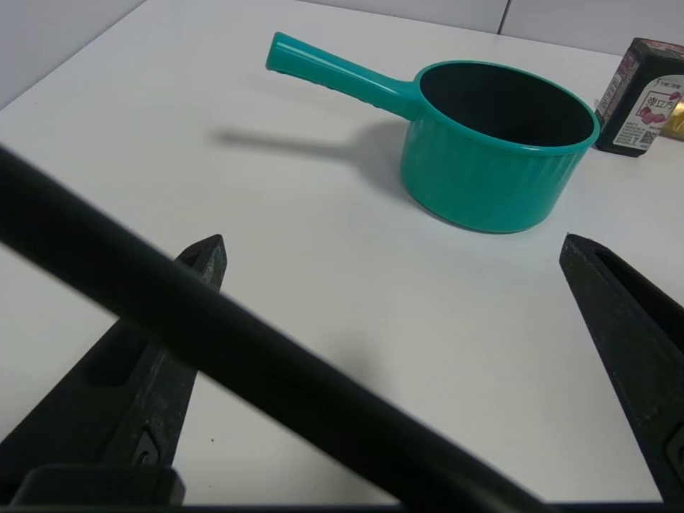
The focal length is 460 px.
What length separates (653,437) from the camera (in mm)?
84

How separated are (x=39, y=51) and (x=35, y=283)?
23.0 cm

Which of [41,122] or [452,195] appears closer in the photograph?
[452,195]

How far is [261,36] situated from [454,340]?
38.9 cm

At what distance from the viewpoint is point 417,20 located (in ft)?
1.89

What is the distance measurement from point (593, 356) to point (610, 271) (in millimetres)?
139

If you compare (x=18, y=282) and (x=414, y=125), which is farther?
(x=414, y=125)

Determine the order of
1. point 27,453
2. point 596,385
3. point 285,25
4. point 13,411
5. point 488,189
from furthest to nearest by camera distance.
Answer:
point 285,25
point 488,189
point 596,385
point 13,411
point 27,453

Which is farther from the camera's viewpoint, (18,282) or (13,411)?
(18,282)

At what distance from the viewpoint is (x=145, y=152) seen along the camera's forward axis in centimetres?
30.1

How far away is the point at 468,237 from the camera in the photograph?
10.80 inches

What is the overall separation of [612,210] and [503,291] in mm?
132

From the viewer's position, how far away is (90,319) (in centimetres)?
20.6

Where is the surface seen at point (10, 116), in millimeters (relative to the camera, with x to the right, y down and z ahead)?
(-223, -94, 313)

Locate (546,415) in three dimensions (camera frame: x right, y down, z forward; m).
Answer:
(0.088, 0.068, 0.194)

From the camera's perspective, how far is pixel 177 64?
0.40 m

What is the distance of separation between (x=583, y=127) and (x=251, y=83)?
0.26 m

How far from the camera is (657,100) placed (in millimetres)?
342

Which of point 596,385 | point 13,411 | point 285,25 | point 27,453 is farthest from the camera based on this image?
point 285,25

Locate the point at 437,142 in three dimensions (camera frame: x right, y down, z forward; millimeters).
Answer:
(53, -64, 255)

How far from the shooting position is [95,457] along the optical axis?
62mm

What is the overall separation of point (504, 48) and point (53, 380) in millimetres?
553

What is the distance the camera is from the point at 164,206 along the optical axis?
0.870ft
